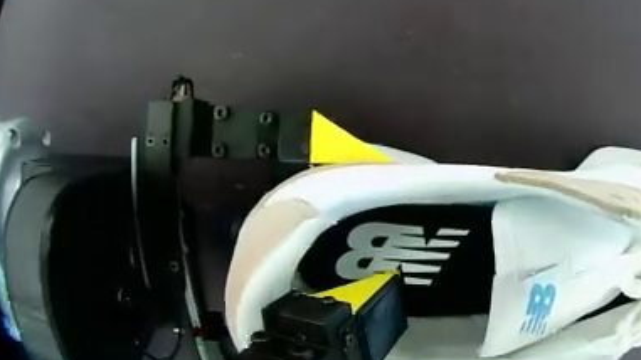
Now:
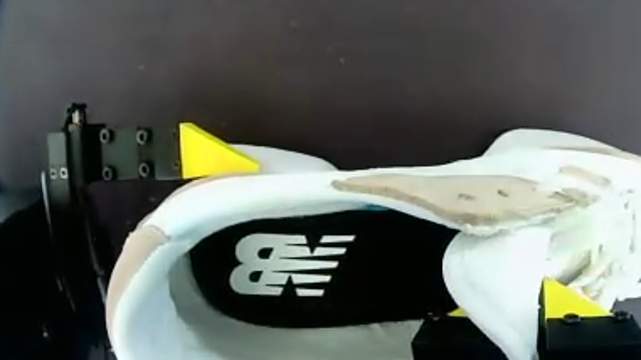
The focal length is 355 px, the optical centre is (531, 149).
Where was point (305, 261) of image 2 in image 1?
[418, 251]
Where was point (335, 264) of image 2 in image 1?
[447, 256]
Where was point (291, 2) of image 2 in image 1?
[398, 11]
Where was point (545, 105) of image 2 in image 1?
[624, 126]
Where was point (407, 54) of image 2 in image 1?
[507, 71]
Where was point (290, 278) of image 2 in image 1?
[400, 266]
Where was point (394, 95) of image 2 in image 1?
[495, 106]
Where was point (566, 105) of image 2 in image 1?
[640, 127]
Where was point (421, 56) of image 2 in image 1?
[519, 73]
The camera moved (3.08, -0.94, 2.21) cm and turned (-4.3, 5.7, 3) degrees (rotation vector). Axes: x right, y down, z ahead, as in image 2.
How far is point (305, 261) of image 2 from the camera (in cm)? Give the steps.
Match in image 1: (418, 251)
Lens distortion: too large to triangulate
Depth by eye: about 12.5 cm
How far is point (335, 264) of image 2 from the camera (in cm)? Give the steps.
Match in image 1: (447, 256)
Lens distortion: too large to triangulate
Depth by eye: about 13.3 cm
